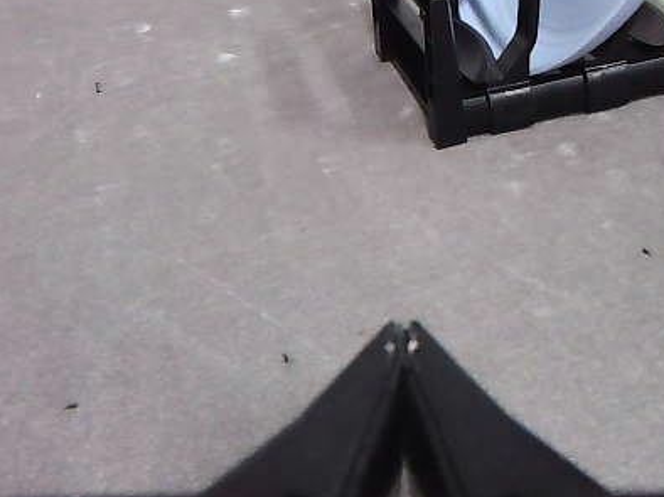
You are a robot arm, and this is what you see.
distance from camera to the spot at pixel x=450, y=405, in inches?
3.9 in from the camera.
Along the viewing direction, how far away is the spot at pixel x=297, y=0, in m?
Its depth is about 0.541 m.
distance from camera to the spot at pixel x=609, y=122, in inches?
That's 14.6 in.
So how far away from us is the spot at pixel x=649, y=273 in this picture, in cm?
About 28.5 cm.
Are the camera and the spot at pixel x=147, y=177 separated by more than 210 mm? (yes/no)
Yes.
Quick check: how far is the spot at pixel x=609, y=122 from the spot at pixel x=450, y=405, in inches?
Around 12.2 in.
